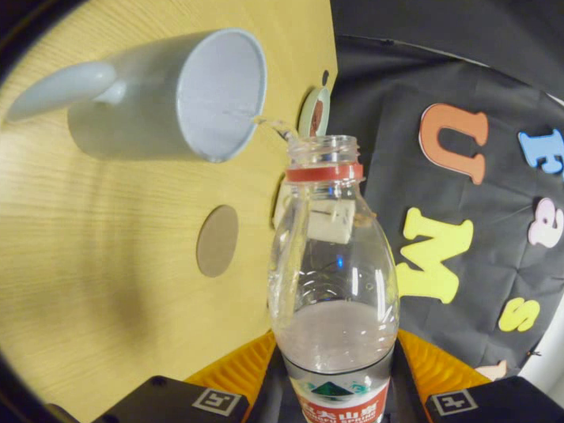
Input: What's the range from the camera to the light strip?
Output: There isn't a light strip in this view.
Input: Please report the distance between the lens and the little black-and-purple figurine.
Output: The camera can't see the little black-and-purple figurine from here.
